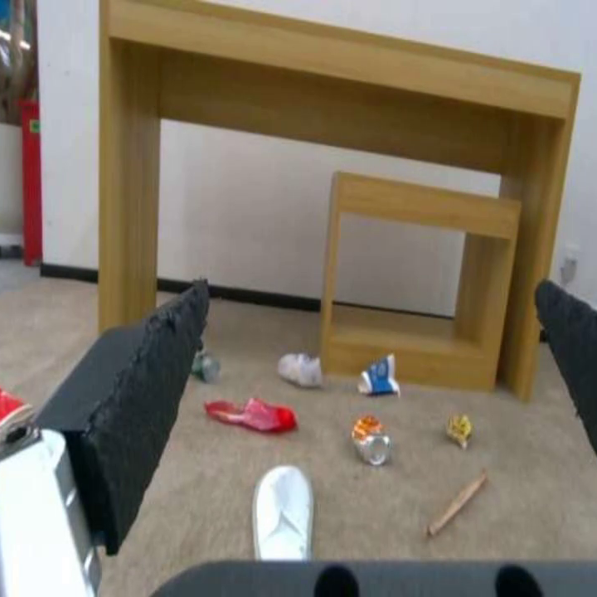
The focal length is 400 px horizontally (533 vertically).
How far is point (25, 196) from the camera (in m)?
1.820
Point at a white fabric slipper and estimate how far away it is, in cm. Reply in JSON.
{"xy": [283, 494], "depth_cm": 70.9}
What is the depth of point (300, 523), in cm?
66.4
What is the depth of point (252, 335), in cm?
146.0
